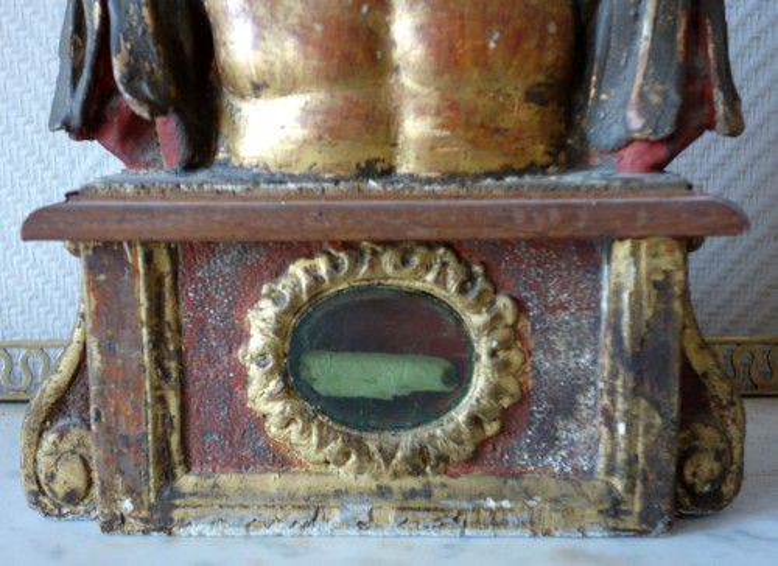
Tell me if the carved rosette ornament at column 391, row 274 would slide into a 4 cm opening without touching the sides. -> no
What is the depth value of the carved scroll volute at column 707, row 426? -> About 54.6 cm.
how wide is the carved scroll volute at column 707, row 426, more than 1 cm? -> yes
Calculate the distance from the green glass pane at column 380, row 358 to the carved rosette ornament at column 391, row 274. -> Best guess: 3.3 cm.
